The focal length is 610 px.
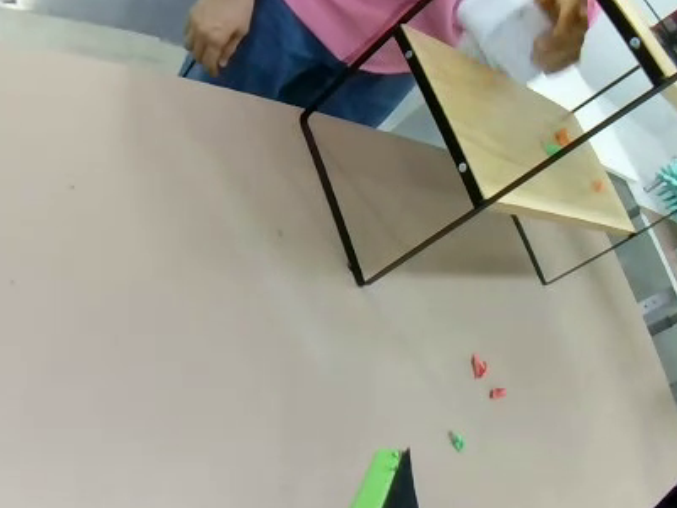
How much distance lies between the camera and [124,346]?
0.464 metres

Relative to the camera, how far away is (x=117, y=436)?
0.412 m

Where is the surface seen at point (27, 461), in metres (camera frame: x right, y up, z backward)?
(-0.200, -0.130, -0.340)

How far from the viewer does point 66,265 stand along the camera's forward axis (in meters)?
0.459

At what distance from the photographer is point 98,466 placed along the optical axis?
38.3cm

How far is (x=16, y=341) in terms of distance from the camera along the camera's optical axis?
0.383 m

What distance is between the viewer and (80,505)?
35.3 centimetres

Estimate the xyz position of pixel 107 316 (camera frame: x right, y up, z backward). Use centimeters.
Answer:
(-18.8, -4.8, -46.8)

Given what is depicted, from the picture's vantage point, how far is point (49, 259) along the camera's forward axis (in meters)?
0.446

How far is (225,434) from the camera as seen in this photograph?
50.0 cm

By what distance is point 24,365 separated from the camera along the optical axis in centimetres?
37.9
